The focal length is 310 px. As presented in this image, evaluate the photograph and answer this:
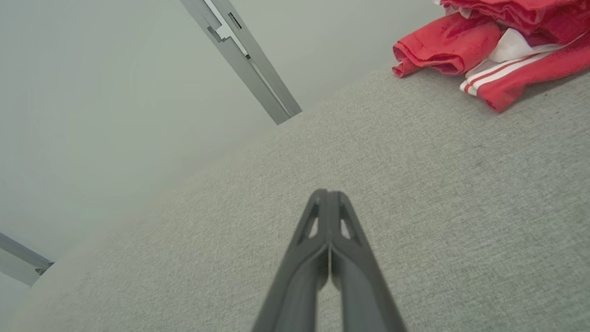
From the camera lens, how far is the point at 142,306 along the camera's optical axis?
0.300m

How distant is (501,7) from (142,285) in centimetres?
41.0

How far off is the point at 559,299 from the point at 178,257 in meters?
0.312

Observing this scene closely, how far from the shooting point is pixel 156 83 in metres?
0.725

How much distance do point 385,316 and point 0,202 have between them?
4.073 feet

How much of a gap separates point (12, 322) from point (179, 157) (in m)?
0.463

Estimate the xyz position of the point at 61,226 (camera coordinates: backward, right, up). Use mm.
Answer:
(-993, -724, -189)

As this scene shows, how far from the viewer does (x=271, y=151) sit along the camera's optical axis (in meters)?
0.389

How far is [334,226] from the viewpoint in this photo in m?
0.085

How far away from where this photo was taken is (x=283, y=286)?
6.9cm

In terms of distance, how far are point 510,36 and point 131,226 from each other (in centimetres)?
51.6

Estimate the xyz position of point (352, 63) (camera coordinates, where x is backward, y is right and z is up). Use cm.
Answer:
(-69.5, 13.1, 23.2)

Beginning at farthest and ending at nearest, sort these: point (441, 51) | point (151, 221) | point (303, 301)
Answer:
point (151, 221) > point (441, 51) > point (303, 301)

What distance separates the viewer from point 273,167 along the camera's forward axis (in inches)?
13.66

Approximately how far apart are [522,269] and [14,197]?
1208mm

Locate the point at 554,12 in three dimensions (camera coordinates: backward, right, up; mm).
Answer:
(-206, 187, 111)

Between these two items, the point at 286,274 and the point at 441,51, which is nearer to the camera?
the point at 286,274

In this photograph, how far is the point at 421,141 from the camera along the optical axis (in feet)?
0.797

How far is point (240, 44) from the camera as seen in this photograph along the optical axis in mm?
675

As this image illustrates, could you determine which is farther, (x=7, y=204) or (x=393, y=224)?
(x=7, y=204)

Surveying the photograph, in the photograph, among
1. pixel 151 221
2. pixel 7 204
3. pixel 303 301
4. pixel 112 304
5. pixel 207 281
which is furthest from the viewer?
pixel 7 204

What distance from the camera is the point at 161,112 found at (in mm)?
768

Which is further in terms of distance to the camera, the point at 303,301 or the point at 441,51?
the point at 441,51
